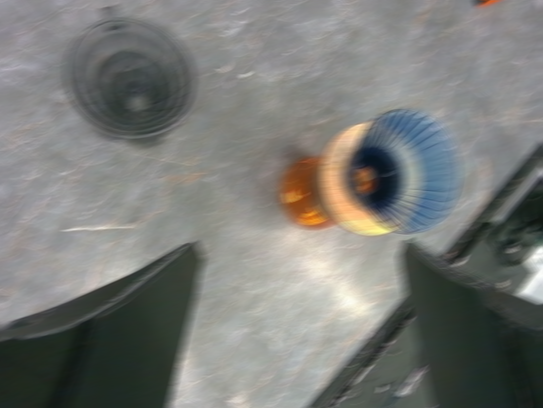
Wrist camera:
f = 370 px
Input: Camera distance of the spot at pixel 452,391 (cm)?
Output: 9.6 cm.
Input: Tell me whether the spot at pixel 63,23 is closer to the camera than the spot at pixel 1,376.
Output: No.
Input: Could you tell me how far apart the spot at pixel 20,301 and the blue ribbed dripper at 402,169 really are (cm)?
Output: 38.5 cm.
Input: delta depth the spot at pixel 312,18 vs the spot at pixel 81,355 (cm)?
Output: 39.7 cm.
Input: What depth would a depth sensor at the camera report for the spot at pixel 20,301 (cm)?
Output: 37.8 cm.
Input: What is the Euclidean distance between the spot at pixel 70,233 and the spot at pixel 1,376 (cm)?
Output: 37.4 cm.
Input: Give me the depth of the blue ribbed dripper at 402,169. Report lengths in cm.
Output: 32.7 cm.
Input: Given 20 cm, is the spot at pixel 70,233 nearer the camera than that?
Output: No.
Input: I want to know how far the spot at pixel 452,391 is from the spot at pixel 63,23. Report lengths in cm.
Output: 46.4 cm.
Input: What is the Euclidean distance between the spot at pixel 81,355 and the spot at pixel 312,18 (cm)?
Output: 48.7 cm.
